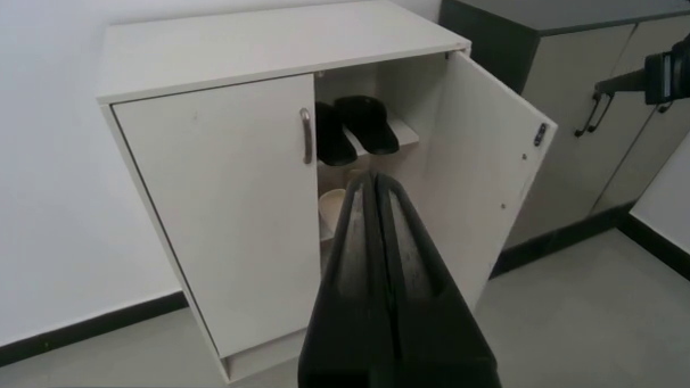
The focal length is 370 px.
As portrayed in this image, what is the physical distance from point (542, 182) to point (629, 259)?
79.4 centimetres

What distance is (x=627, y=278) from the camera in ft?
4.40

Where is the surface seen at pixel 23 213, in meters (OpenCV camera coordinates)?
(-0.632, 0.038, 0.726)

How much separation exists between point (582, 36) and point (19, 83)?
3.141 feet

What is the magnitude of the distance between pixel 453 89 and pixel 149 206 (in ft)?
1.65

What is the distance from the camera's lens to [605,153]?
98.7 centimetres

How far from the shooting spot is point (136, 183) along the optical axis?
45.9 cm

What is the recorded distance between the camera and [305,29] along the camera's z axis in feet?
1.94

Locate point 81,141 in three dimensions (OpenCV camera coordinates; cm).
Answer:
(-49.0, -9.7, 68.9)

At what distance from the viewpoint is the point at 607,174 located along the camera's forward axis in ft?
3.57

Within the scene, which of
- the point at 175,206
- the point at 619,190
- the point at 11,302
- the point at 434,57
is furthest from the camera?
the point at 619,190

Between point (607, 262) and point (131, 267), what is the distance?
1.58m

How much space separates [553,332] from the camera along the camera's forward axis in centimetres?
117.2

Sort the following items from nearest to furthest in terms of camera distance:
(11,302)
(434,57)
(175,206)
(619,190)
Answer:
(175,206)
(434,57)
(11,302)
(619,190)

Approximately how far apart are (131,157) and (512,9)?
71.1cm

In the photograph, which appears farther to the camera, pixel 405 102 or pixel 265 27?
pixel 405 102

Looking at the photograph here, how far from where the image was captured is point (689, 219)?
4.322 feet

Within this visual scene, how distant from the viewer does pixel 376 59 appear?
51.7 centimetres

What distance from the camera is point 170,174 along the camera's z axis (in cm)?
47.8

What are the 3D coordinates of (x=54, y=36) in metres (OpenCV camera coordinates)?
(-0.457, -0.247, 0.585)

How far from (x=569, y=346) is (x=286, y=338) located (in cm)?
87.5

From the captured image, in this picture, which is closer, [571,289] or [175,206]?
[175,206]

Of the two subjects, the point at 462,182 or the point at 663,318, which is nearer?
the point at 462,182
